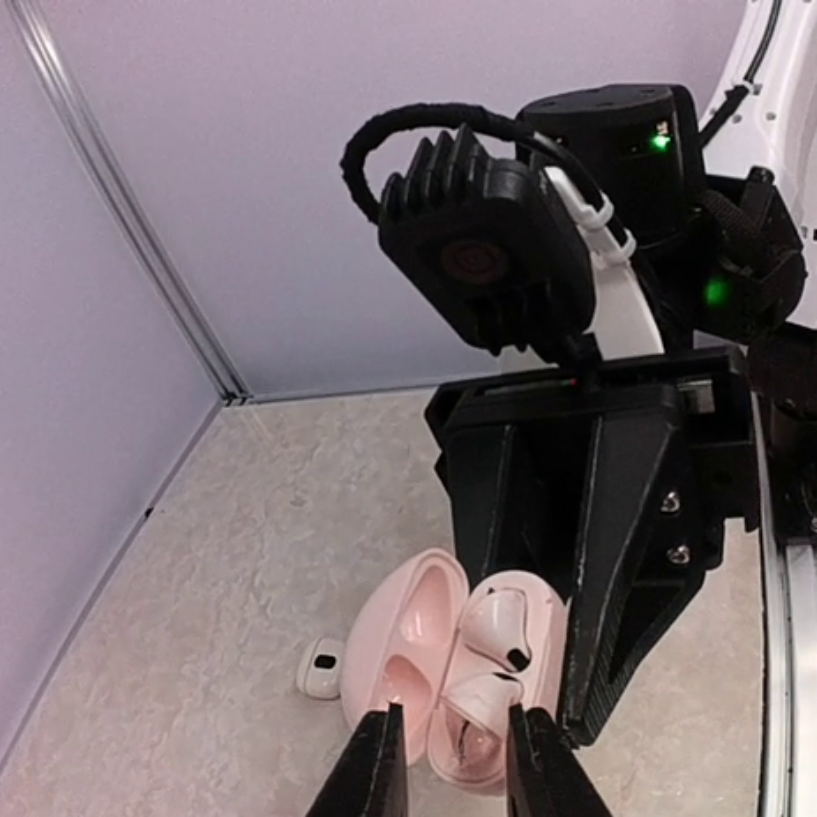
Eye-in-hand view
### How far should the jaws open to grab the earbud at (493, 625) in centimeters? Digits only.
1.3

### Can you tell how far the charging case is from the camera in centimeters? Digits only.
11.9

